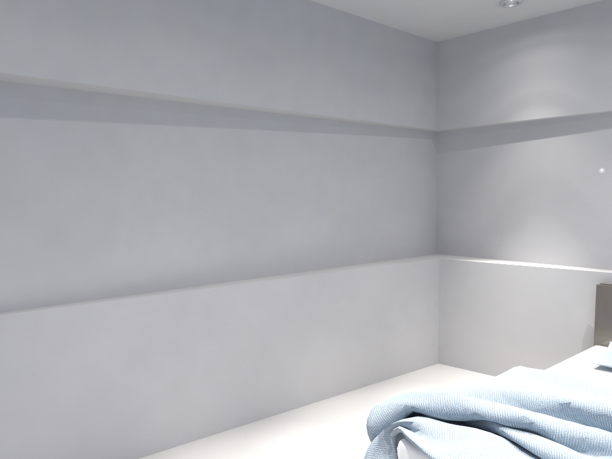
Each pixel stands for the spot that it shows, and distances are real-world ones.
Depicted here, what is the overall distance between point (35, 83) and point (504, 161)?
338cm

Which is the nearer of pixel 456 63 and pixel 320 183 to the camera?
pixel 320 183

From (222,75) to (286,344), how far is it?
176 cm

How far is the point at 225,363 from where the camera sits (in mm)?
3248

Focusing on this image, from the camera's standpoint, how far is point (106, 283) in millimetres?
2864

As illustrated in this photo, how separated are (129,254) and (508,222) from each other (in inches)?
116

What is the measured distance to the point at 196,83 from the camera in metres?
3.00

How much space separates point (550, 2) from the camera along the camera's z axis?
12.0 feet

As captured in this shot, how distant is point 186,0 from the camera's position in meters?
2.93

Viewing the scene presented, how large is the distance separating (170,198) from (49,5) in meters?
1.14

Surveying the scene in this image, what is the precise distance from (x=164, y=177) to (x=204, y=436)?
1.56m

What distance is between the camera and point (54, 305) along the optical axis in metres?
2.69

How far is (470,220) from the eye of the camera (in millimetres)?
4541

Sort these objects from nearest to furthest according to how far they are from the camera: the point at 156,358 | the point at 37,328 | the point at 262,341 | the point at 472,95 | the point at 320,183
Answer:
the point at 37,328, the point at 156,358, the point at 262,341, the point at 320,183, the point at 472,95

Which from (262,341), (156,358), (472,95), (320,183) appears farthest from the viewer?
(472,95)

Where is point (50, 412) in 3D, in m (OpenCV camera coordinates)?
(-1.27, 0.91, 2.64)

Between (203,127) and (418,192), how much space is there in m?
2.14

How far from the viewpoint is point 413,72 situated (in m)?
4.36

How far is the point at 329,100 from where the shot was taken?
3.71m

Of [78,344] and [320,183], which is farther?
[320,183]

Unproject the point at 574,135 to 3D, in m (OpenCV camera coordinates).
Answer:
(1.95, -0.68, 3.86)

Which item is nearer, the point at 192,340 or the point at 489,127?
the point at 192,340

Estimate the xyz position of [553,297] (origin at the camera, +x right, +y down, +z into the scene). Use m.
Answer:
(1.80, 0.49, 3.86)
